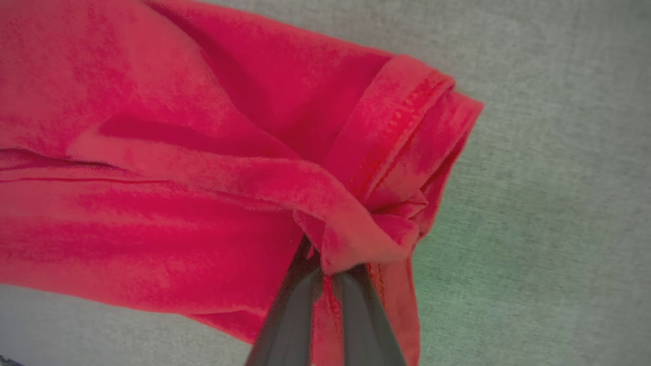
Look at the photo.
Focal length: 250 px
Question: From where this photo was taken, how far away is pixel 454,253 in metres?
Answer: 0.101

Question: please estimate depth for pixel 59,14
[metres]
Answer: 0.093

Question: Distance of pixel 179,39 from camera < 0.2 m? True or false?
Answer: True

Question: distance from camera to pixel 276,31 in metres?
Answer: 0.086

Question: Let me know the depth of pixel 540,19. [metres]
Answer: 0.085

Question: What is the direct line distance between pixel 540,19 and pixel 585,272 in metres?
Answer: 0.100

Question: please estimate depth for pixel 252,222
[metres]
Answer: 0.101

